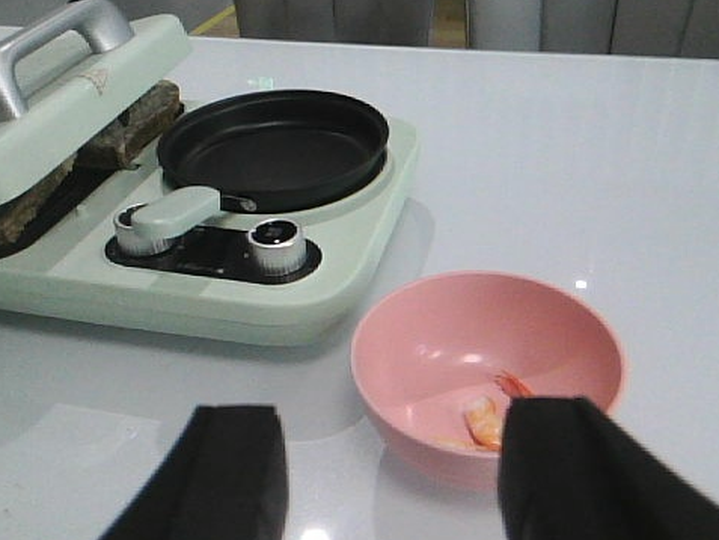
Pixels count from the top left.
Can you tell how far the spot at column 26, row 110 is from the camera?
1: 84.9 cm 2: 162.4 cm 3: 23.2 cm 4: 44.4 cm
Answer: 4
Estimate the distance from the camera to the spot at column 205, row 468.
1: 9.5 cm 2: 20.8 cm
Answer: 1
Estimate the distance from the camera to the spot at column 2, row 341.
1: 13.2 cm 2: 25.2 cm 3: 7.0 cm 4: 47.9 cm
Answer: 4
What depth does the camera see the spot at column 125, row 522 at?
1: 8.5 cm 2: 3.9 cm 3: 1.8 cm 4: 0.9 cm
Answer: 1
Estimate the camera's range to the spot at column 588, row 122.
1: 21.2 cm 2: 38.7 cm 3: 70.5 cm 4: 11.7 cm
Answer: 3
